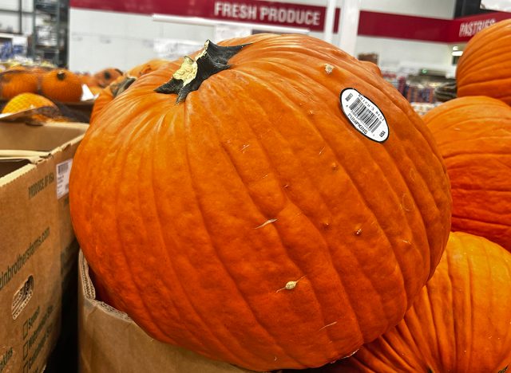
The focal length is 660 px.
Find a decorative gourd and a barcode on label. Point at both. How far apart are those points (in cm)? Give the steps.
Decorative gourd: at (261, 203), depth ≈ 54.3 cm
Barcode on label: at (365, 115), depth ≈ 57.4 cm
Offset across the image ≈ 11.8 cm
Depth offset = 57.4 - 54.3 = 3.1 cm
Total distance = √(offset across the image² + depth offset²) = √(11.8² + 3.1²) = 12.2 cm
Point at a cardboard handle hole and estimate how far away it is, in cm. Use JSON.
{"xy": [22, 296], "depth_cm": 66.9}
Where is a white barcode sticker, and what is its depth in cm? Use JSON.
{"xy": [364, 115], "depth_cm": 57.3}
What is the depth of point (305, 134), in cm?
54.9
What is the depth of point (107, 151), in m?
0.592
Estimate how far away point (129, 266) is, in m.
0.585
